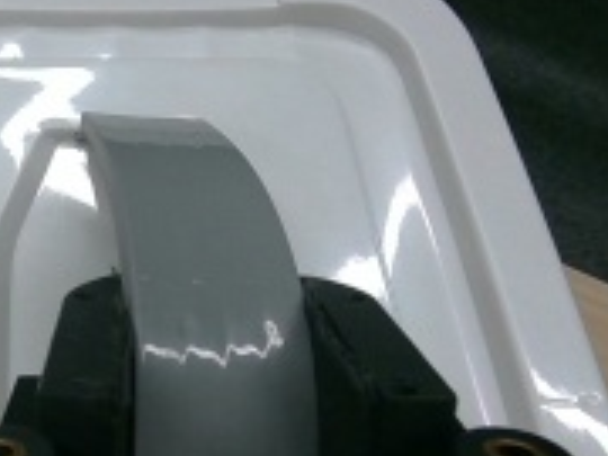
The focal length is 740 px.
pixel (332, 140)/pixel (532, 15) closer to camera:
Pixel (332, 140)
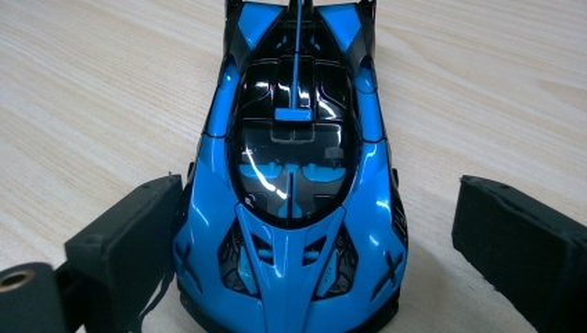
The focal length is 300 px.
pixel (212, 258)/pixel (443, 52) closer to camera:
Pixel (212, 258)
